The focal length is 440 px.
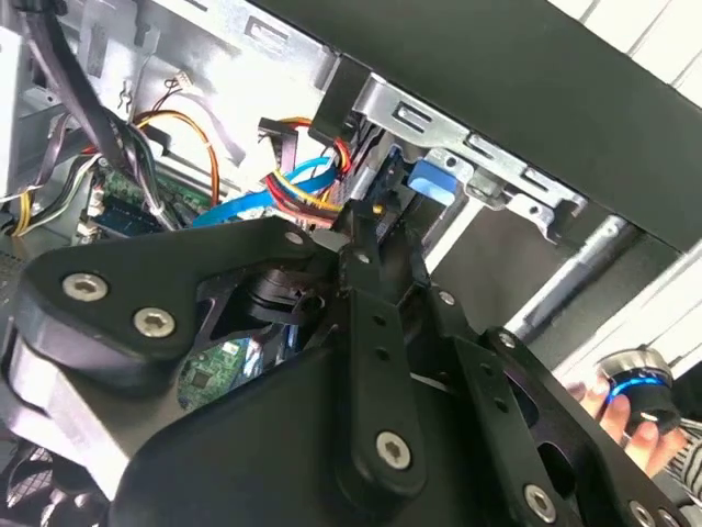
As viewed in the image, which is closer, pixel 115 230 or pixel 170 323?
pixel 170 323

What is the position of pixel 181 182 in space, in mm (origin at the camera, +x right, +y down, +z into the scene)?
(-123, -58, 319)

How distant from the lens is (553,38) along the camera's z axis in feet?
0.369

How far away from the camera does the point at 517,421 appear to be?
0.267 feet

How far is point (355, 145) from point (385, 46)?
10.2 cm

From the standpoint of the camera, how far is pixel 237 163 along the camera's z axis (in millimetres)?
313

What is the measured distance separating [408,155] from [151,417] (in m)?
0.116

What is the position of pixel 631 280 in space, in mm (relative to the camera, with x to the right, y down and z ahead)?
(99, 7, 150)

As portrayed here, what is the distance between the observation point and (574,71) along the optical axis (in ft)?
0.382

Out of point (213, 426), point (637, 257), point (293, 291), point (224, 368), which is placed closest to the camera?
point (213, 426)

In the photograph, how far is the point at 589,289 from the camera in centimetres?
15.3

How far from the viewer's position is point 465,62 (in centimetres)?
11.6

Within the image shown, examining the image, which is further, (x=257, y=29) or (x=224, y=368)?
(x=224, y=368)

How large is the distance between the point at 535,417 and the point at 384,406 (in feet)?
0.173

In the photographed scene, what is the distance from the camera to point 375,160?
165 mm

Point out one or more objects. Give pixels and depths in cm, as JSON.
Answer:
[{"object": "knob", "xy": [636, 401], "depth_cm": 37.1}]

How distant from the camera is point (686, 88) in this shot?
0.929 feet

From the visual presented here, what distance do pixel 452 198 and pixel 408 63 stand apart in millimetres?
49
